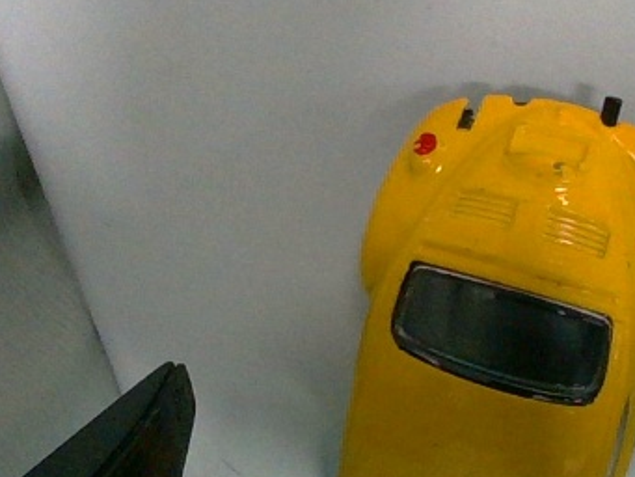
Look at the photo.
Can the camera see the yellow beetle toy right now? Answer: Yes.
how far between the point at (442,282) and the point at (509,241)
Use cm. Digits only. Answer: 0.9
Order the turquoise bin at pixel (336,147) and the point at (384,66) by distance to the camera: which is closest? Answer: Not in view.
